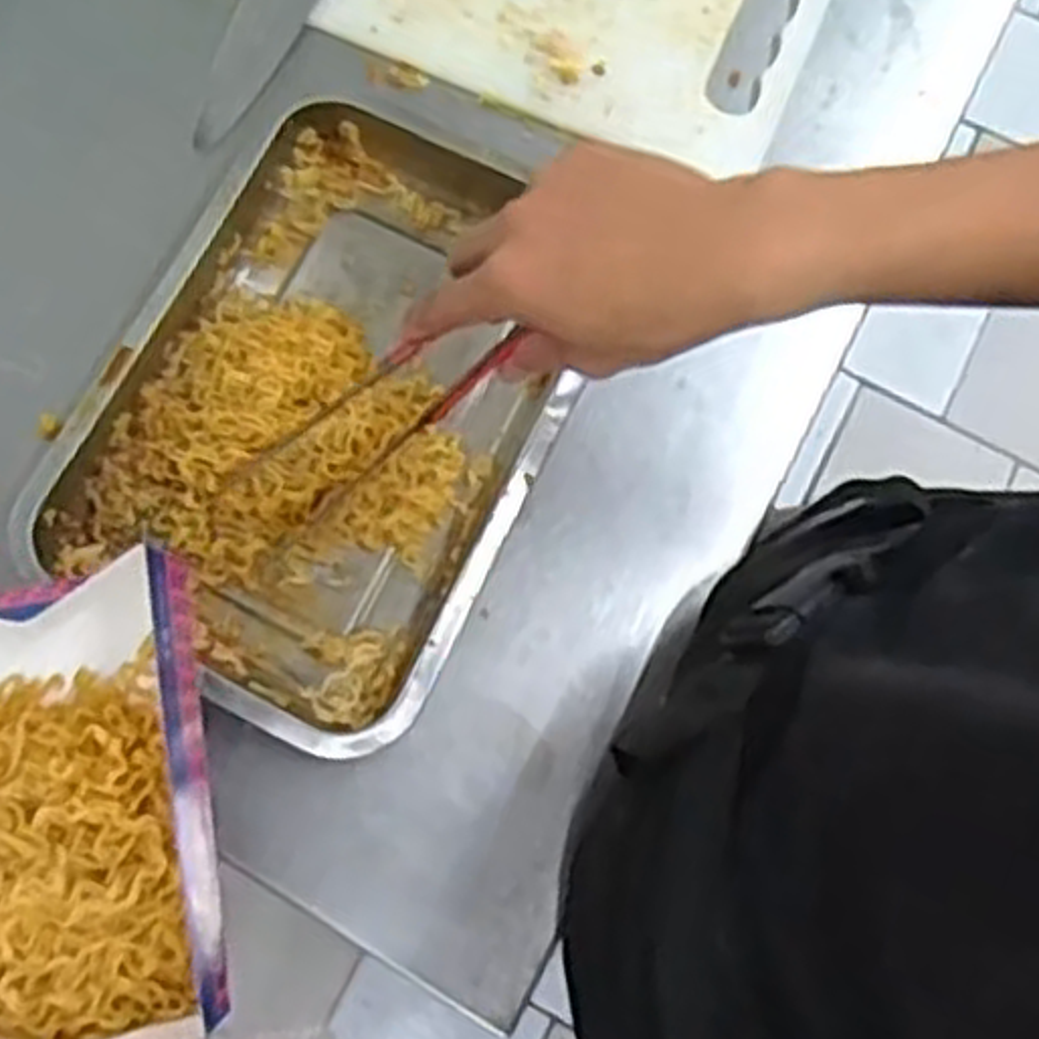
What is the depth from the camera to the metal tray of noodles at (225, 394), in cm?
65.9
